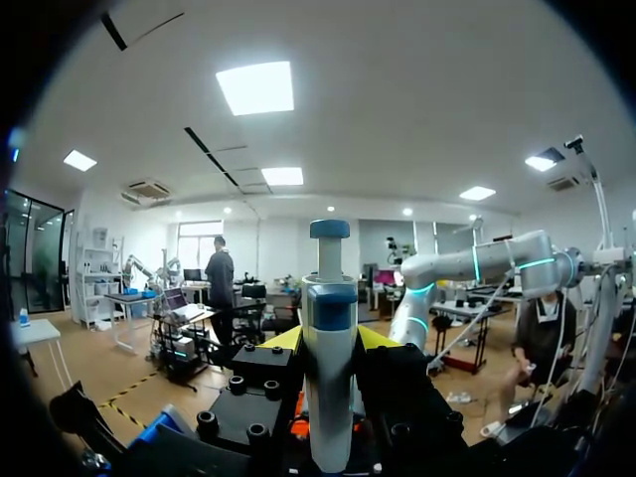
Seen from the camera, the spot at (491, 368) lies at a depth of 1.6 m.
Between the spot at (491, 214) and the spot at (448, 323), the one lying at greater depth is the spot at (491, 214).
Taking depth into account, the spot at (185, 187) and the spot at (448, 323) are 5.6 m apart.
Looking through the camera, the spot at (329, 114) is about 1.7 m away.
